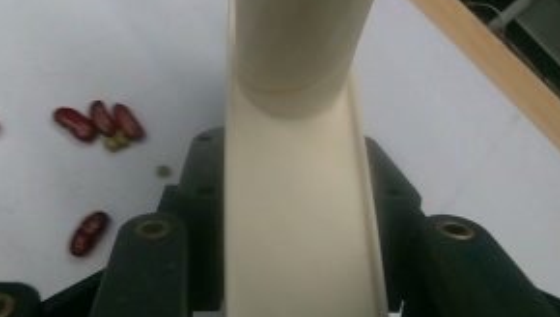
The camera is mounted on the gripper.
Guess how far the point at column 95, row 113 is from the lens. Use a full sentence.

The estimated depth of the point at column 95, row 113 from the camera is 15 centimetres.

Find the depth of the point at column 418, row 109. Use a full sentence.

The distance from the camera to the point at column 418, row 109 is 24 centimetres.

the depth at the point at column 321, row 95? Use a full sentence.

From the lens, the point at column 321, row 95 is about 9 centimetres away.

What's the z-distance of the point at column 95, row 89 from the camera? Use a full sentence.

The point at column 95, row 89 sits 16 centimetres from the camera.

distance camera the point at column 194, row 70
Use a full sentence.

The distance from the camera to the point at column 194, row 70 comes out to 18 centimetres.

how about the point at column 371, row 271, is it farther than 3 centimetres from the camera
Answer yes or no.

yes

